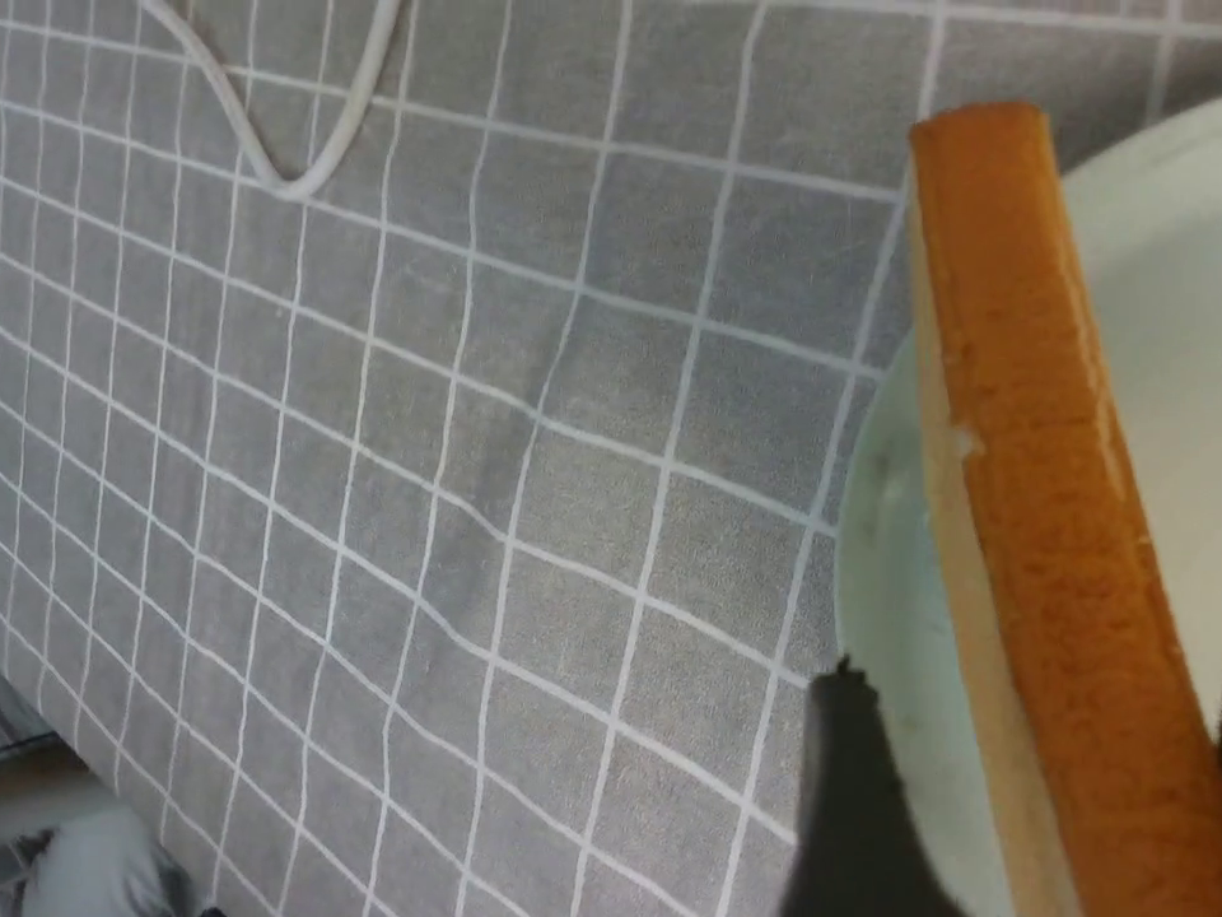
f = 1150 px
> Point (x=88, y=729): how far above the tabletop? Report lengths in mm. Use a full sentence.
Point (x=88, y=729) is 0 mm above the tabletop.
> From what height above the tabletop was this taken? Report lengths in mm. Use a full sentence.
The camera is 245 mm above the tabletop.
